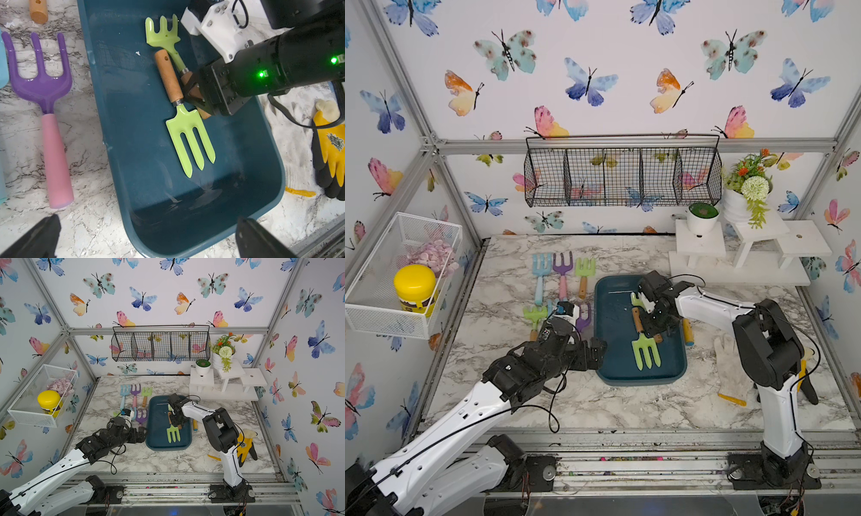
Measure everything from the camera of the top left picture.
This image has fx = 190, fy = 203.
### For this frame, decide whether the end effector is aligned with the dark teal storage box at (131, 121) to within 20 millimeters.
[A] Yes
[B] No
[B] No

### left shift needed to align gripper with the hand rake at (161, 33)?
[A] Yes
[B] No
[B] No

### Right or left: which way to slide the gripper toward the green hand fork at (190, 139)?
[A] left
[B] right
[B] right

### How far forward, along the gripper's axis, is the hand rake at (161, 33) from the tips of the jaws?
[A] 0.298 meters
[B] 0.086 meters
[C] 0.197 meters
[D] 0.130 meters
[A] 0.298 meters

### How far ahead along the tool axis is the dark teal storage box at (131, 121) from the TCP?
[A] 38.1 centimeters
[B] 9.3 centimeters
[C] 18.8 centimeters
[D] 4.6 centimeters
[C] 18.8 centimeters

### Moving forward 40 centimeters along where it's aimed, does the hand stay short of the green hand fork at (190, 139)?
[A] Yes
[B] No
[B] No

